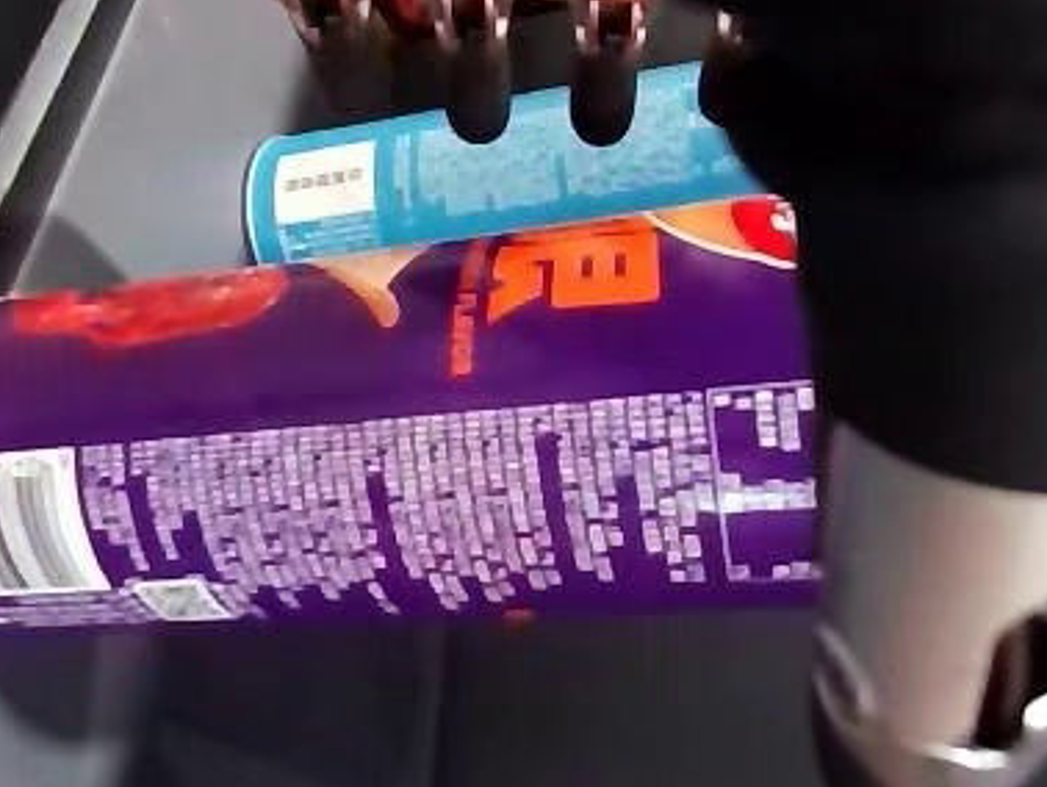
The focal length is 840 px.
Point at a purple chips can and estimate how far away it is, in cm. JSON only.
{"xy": [535, 422], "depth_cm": 11.0}
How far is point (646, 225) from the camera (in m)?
0.12
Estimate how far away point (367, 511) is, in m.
0.11
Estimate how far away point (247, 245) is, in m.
0.25
